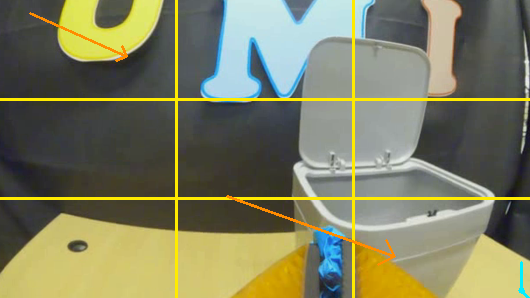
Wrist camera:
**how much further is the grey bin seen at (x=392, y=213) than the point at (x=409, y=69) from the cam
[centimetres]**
6.4

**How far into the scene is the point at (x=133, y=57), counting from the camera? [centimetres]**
58.0

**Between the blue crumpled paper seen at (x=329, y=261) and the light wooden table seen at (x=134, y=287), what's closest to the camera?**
blue crumpled paper

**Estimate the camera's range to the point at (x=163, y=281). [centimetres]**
48.7

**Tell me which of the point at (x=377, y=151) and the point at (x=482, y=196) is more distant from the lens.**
point at (x=377, y=151)

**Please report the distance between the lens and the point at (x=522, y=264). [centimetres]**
39.7

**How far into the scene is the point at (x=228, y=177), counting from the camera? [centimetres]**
67.8

